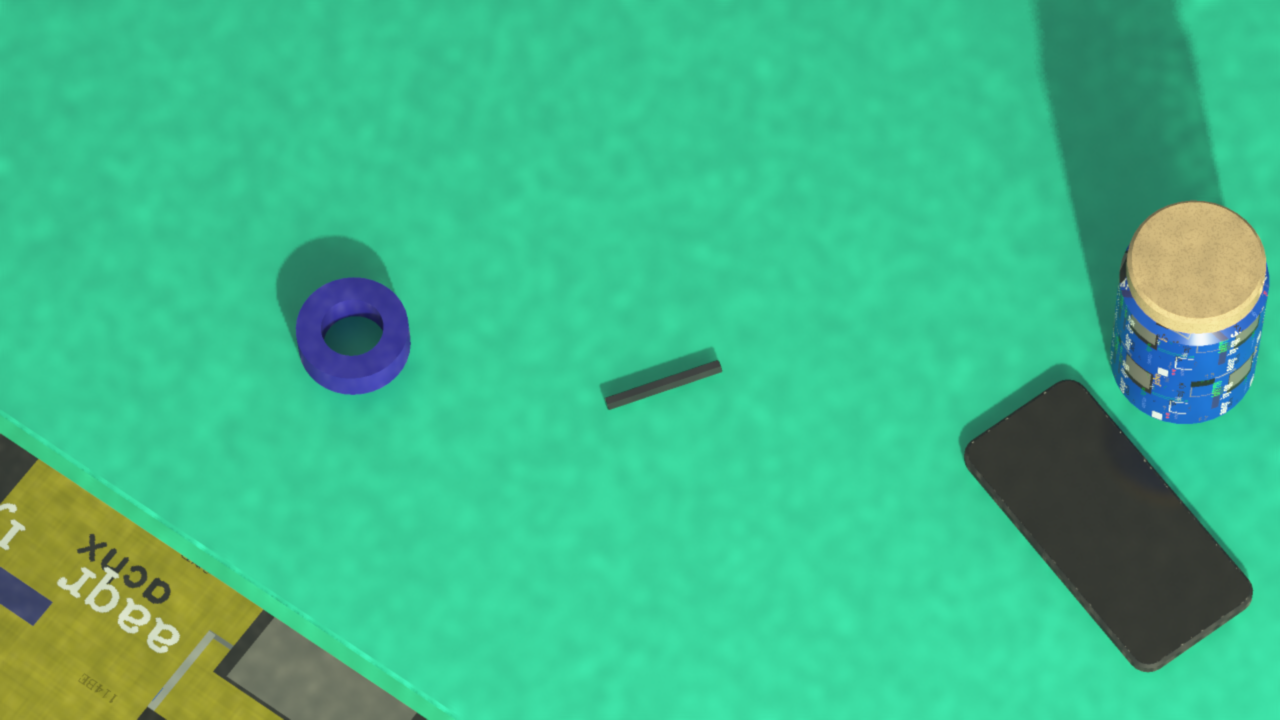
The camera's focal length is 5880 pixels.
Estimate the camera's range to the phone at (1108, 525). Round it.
2.9 meters
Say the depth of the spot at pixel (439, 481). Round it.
3.0 meters
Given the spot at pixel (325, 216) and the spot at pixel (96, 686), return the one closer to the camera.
the spot at pixel (325, 216)
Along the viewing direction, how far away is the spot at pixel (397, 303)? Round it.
3.0 meters
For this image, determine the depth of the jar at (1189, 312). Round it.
2.9 meters
